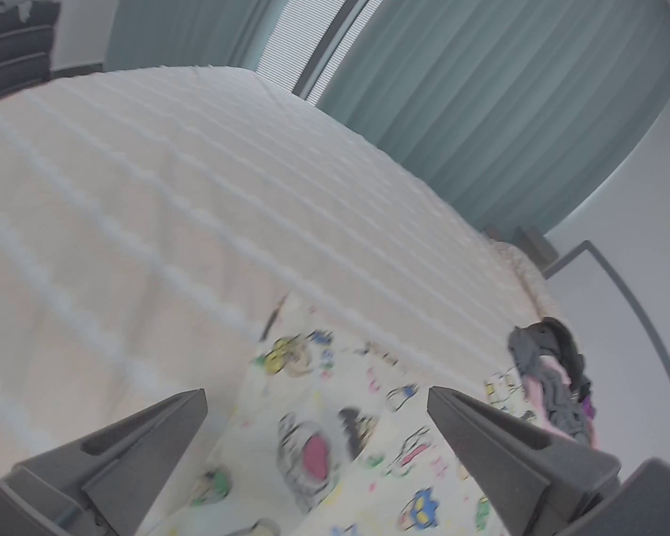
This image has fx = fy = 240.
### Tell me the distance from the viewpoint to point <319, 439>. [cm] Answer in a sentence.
Point <319, 439> has a depth from the camera of 16 centimetres.

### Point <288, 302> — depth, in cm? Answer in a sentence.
Measured from the camera, point <288, 302> is 23 centimetres away.

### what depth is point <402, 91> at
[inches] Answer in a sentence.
Seen from the camera, point <402, 91> lies at a depth of 42 inches.

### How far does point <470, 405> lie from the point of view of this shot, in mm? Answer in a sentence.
From where the picture was taken, point <470, 405> is about 72 millimetres away.

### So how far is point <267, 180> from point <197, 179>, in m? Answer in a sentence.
The estimated distance from point <197, 179> to point <267, 180> is 0.11 metres.

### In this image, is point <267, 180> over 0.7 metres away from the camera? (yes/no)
no

